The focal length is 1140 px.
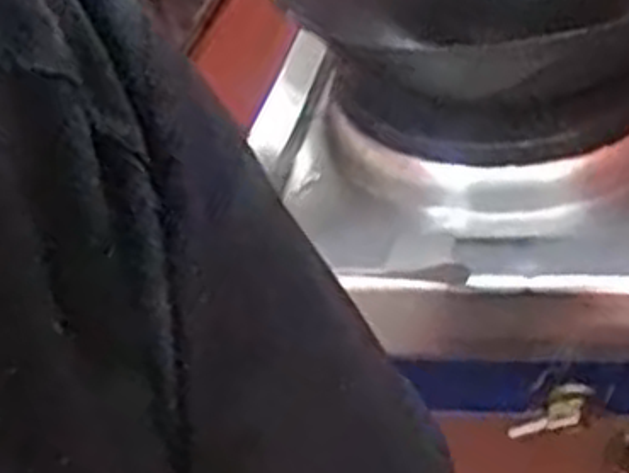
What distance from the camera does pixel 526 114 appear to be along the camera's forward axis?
1145mm

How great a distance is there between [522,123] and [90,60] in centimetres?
91.6

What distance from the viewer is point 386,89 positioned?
117.7cm

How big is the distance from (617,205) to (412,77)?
0.26 m

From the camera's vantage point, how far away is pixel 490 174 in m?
1.16

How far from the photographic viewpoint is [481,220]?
1.19 m

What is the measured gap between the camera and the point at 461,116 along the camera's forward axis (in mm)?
1151

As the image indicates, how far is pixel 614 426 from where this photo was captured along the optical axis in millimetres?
1106

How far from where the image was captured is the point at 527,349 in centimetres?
109.5

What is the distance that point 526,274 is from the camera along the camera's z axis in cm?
101.8

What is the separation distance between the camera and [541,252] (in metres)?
1.03

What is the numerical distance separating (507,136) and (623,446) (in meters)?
0.33

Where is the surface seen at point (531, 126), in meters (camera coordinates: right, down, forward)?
(0.218, -0.111, 1.140)

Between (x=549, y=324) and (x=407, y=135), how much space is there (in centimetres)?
25.7

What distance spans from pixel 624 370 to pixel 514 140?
25.3 centimetres

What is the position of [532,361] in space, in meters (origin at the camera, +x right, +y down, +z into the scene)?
(0.213, 0.122, 1.102)

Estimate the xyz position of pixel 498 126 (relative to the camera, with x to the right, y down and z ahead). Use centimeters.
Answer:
(18.6, -11.1, 114.5)

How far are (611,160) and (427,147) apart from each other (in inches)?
7.51
